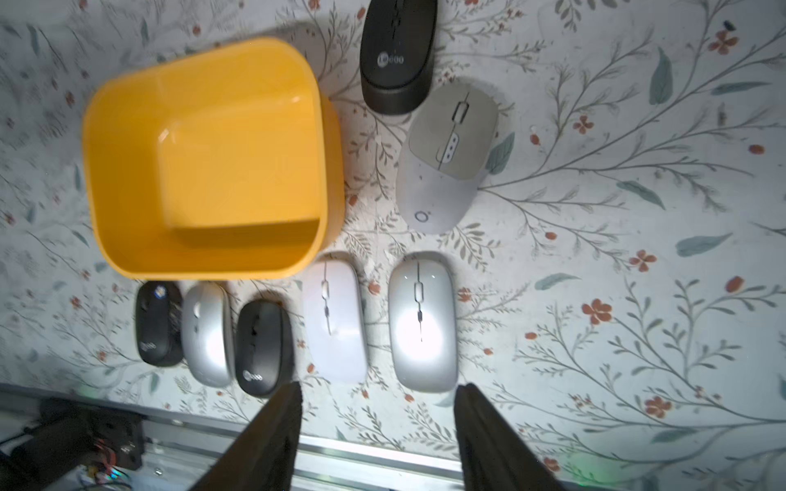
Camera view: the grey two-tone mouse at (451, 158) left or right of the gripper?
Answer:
right
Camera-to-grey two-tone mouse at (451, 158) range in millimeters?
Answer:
202
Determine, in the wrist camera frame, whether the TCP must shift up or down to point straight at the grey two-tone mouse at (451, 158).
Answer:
up
